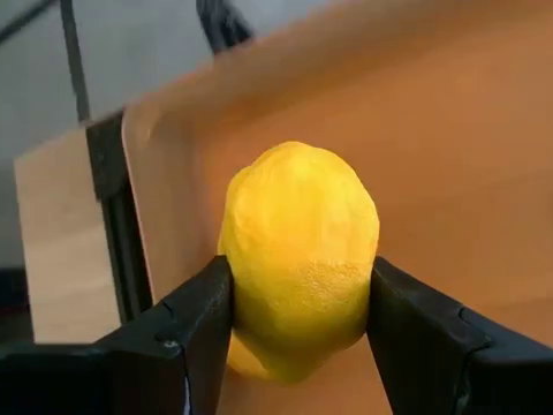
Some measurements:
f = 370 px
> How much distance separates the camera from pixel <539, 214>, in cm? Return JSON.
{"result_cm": 19.5}
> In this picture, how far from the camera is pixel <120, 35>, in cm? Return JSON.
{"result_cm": 134.1}
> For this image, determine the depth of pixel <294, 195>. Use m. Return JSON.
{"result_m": 0.099}
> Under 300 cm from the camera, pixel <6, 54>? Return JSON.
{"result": true}
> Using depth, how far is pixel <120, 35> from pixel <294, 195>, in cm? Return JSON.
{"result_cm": 150.9}
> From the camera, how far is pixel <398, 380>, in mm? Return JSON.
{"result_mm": 73}
